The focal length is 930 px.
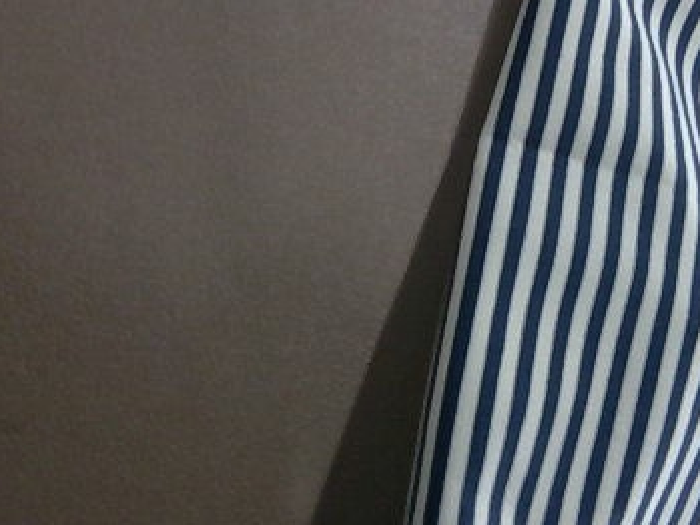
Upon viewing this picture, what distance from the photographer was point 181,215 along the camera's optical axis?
15.6 cm

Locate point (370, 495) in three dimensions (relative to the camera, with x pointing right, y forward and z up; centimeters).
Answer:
(0.4, 16.7, -4.1)

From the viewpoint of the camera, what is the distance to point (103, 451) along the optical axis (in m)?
0.15

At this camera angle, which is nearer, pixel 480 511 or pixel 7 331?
pixel 7 331

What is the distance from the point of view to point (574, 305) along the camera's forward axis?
177mm

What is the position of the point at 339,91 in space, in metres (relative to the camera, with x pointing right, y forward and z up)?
(-0.002, 0.167, 0.031)

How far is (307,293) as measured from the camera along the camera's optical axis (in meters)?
0.16

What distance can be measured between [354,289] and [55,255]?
0.163 ft

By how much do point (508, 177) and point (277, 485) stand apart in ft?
0.23

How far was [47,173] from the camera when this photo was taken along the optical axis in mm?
148

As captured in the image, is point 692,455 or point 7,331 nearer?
point 7,331

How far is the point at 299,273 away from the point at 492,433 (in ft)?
0.15

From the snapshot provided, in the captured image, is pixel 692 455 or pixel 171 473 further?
pixel 692 455

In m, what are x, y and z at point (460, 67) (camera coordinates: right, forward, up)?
(0.021, 0.177, 0.038)

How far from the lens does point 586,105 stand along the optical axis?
0.18 m

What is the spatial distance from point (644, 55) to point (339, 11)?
6.5 cm

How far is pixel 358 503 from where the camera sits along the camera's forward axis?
16.6 cm

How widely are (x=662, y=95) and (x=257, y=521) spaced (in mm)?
113

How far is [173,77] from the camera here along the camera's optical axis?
15.6 centimetres

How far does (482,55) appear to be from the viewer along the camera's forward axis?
179 mm

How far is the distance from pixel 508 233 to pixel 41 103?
8.4 centimetres
